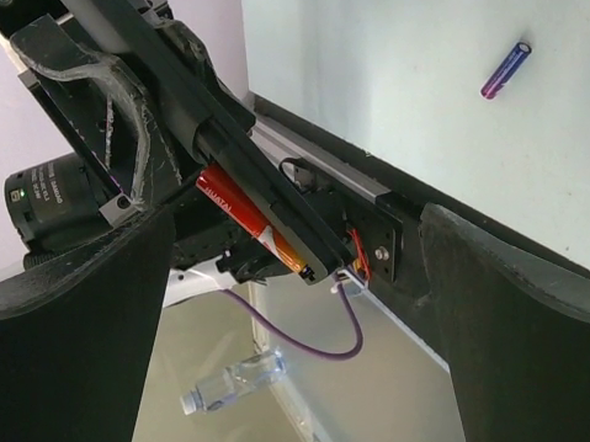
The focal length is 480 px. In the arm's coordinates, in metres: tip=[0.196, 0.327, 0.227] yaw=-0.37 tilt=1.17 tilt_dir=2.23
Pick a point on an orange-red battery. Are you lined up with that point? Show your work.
Orange-red battery: pixel (214, 181)
Spot straight below the gripper: (296, 213)
Gap right in the image ~ -0.012 m
Gap up in the image ~ 0.011 m
Image right, in the arm's axes = (cos(yaw), sin(yaw)) = (cos(-0.37), sin(-0.37)) = (0.932, -0.362)
Image up, in the arm's axes = (-sin(yaw), cos(yaw)) = (0.362, 0.932)
Move = gap right * image right + gap up * image up = -0.012 * (0.932, -0.362) + 0.011 * (0.362, 0.932) = (-0.007, 0.015) m
Goal = tip + move = (0.196, 0.327) + (-0.007, 0.015) = (0.189, 0.342) m
Distance to move = sqrt((-0.007)**2 + 0.015**2) = 0.017 m
Lined up (within 0.02 m)? 0.017 < 0.02, so yes
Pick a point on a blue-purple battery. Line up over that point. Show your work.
Blue-purple battery: pixel (521, 51)
Spot straight below the gripper: (296, 213)
Gap right in the image ~ -0.088 m (measured in the arm's xy plane; from this camera angle, the point appears right of the landing spot)
Gap up in the image ~ 0.019 m
Image right, in the arm's axes = (cos(yaw), sin(yaw)) = (cos(-0.37), sin(-0.37)) = (0.932, -0.362)
Image up, in the arm's axes = (-sin(yaw), cos(yaw)) = (0.362, 0.932)
Move = gap right * image right + gap up * image up = -0.088 * (0.932, -0.362) + 0.019 * (0.362, 0.932) = (-0.075, 0.050) m
Goal = tip + move = (0.196, 0.327) + (-0.075, 0.050) = (0.121, 0.377) m
Distance to move = sqrt((-0.075)**2 + 0.050**2) = 0.090 m
Lined up already (within 0.02 m)? 0.090 >= 0.02, so no
